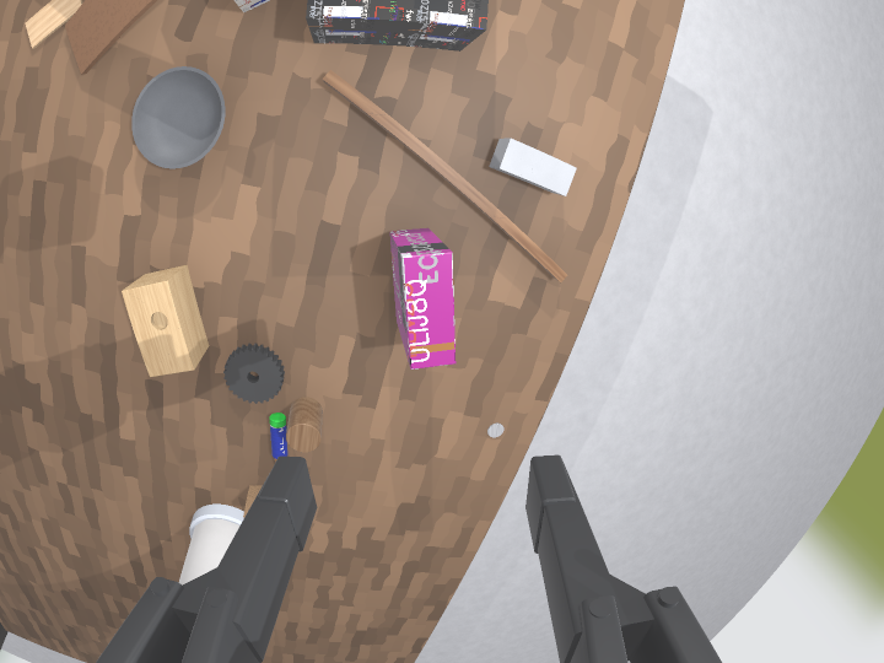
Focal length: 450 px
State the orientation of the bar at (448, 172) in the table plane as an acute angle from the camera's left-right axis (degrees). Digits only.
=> 41
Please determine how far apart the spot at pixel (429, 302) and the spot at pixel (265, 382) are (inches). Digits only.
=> 8
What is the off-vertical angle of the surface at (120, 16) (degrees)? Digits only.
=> 67
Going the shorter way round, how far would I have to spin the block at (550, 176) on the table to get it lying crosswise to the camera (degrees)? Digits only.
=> 20
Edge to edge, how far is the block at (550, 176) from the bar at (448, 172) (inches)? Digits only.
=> 1
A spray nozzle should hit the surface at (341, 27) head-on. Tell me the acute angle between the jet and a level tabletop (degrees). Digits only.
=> 0
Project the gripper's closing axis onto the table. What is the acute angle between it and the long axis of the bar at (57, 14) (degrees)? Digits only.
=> 20
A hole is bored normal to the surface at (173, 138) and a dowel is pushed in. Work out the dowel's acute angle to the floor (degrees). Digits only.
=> 88
